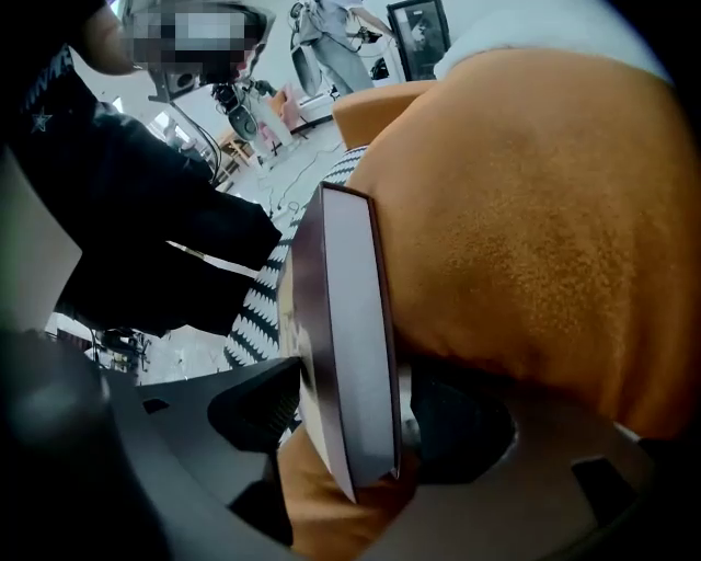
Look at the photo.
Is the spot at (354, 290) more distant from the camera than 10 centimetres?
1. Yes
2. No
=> 2.
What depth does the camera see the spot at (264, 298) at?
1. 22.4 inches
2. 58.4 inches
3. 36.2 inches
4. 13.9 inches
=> 4.
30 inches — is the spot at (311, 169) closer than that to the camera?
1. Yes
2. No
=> 2.
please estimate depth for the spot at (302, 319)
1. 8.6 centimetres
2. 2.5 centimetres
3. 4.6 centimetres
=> 1.
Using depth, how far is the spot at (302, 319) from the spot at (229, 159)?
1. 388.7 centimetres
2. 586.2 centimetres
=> 1.
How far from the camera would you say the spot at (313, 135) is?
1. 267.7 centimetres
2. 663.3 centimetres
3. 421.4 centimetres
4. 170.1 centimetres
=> 4.
